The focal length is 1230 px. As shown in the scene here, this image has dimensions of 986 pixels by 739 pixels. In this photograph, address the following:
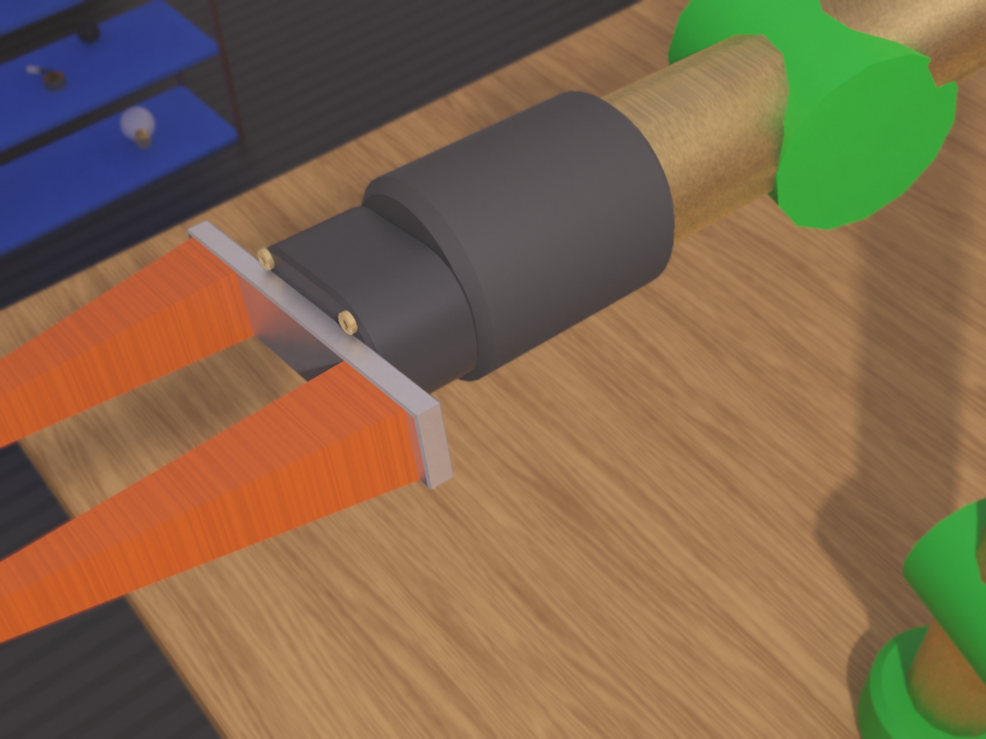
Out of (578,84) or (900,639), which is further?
(578,84)

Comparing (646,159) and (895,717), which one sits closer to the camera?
(646,159)

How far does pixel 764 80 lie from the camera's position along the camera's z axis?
299 mm

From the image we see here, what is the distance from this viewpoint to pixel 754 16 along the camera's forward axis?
1.029 ft

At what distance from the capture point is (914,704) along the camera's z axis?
0.516 m

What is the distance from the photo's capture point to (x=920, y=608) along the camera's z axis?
58.7 centimetres

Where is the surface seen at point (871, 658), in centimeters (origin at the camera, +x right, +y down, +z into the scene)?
(17.6, 13.4, 57.0)

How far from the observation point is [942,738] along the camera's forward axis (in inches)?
19.95

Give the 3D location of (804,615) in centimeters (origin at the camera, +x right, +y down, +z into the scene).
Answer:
(14.8, 11.7, 58.6)

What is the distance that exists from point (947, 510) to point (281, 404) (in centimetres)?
48.0

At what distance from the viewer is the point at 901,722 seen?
1.679 feet

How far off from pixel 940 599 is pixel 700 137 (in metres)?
0.251

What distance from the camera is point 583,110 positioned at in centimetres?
27.8

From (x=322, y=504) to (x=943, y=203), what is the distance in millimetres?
652

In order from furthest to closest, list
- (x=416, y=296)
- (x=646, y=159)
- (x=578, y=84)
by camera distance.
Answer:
(x=578, y=84)
(x=646, y=159)
(x=416, y=296)

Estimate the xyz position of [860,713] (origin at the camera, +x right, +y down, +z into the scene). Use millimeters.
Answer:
(162, 152, 541)

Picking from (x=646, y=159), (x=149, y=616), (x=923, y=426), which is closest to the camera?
(x=646, y=159)

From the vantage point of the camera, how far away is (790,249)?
0.757 m

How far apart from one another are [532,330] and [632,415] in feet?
1.343

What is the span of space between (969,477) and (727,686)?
0.597 ft

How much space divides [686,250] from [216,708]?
389 mm

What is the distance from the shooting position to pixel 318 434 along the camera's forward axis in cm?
22.5

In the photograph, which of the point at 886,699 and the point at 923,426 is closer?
the point at 886,699
